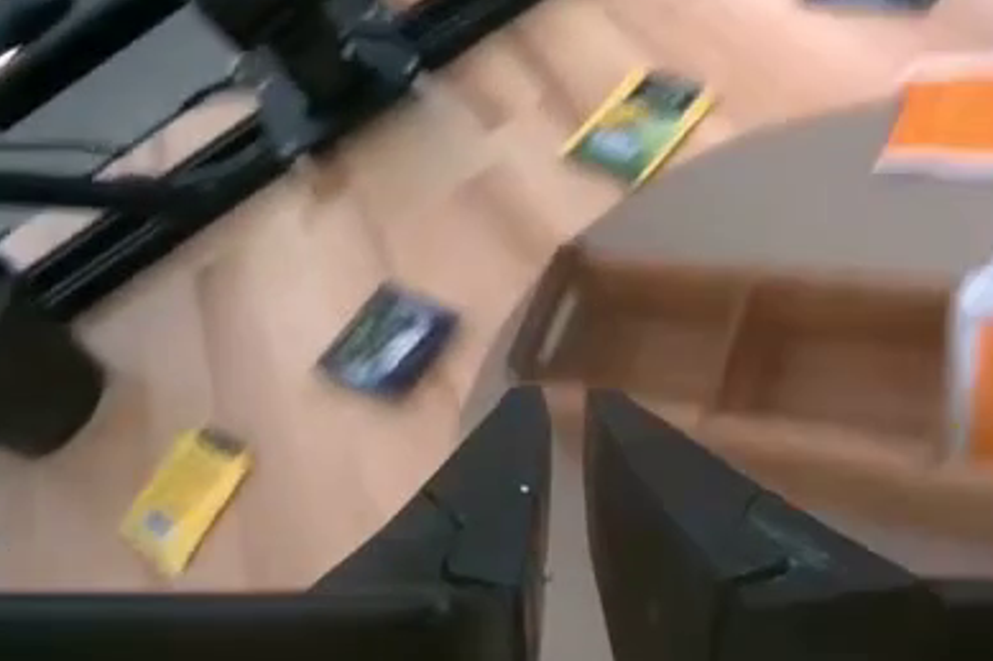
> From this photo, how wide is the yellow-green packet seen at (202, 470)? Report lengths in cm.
7.3 centimeters
